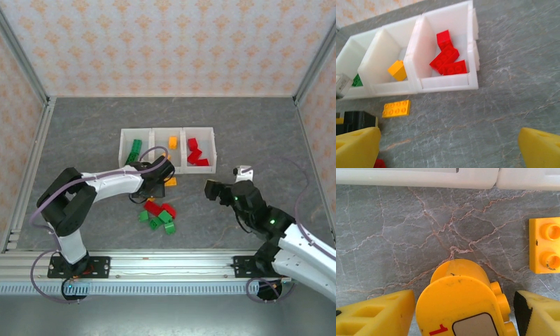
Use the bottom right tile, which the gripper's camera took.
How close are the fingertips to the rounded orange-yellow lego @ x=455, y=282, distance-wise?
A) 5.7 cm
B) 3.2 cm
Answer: B
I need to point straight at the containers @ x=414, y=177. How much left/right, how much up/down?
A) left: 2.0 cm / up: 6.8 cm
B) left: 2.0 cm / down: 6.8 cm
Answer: A
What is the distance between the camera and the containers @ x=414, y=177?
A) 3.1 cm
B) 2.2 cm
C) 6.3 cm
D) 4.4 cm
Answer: C
